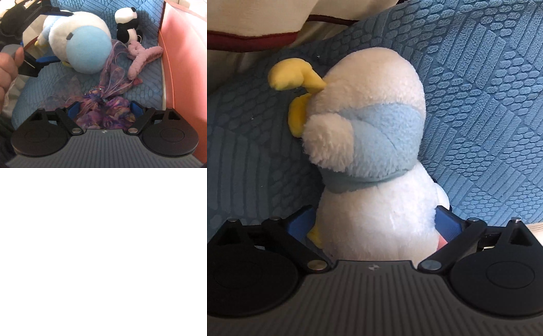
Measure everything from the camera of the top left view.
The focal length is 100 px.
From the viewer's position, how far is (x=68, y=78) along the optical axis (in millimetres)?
215

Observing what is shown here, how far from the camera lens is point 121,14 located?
0.517 feet

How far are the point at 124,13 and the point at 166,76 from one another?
145 mm

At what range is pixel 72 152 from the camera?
0.037 meters

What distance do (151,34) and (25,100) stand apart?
38.5cm

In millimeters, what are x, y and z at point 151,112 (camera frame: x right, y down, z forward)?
(45, 29, 77)

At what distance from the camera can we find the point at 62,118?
0.070 m

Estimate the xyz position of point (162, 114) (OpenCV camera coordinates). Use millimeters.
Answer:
(57, 32, 75)

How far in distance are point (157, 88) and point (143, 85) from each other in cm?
2.5

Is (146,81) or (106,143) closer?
(106,143)

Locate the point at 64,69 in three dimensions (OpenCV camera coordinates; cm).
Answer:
(-9.9, -3.0, 23.1)

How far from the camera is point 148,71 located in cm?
16.5

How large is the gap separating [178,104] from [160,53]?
4.25 inches

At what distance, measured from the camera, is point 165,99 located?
12.8cm

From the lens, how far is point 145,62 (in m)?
0.159

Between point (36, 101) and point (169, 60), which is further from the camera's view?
point (36, 101)

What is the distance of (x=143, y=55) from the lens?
5.92 inches

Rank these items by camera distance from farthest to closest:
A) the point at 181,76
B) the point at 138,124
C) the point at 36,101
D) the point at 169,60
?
the point at 36,101
the point at 169,60
the point at 181,76
the point at 138,124

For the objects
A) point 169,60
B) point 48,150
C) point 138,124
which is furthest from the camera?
point 169,60

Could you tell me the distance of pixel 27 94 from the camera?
0.710ft

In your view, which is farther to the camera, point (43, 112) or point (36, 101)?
point (36, 101)

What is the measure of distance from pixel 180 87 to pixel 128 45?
0.120 metres

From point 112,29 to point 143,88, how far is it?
0.568 feet
